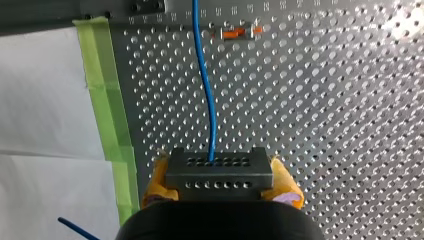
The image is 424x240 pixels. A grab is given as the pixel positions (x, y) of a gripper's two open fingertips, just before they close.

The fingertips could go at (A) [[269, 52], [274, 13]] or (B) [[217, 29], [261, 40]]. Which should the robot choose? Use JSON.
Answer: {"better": "B", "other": "misses"}

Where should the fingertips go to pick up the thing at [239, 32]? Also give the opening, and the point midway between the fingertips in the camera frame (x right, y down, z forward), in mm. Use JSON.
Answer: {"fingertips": [[238, 46], [240, 18]], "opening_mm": 27, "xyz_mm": [26, -95, 301]}

